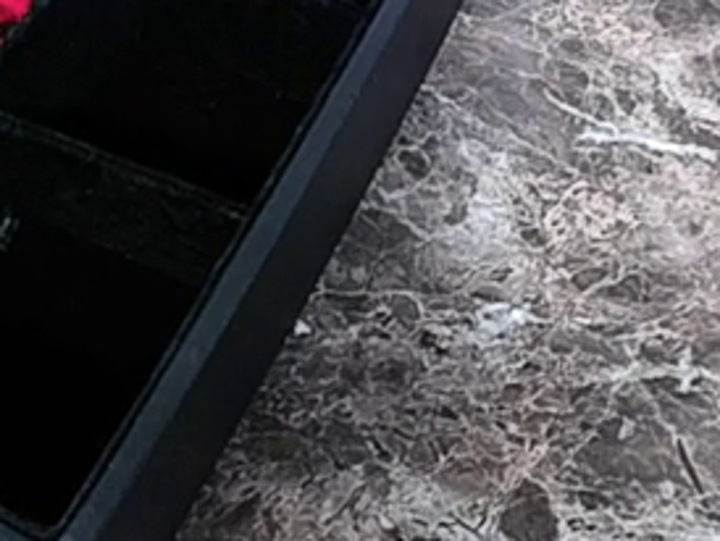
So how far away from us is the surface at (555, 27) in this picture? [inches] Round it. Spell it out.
twelve inches
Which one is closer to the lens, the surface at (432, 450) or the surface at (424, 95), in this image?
the surface at (432, 450)
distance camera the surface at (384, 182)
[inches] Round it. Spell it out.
ten inches
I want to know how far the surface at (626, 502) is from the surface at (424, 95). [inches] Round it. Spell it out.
five inches
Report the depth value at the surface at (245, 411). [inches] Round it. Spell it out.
nine inches
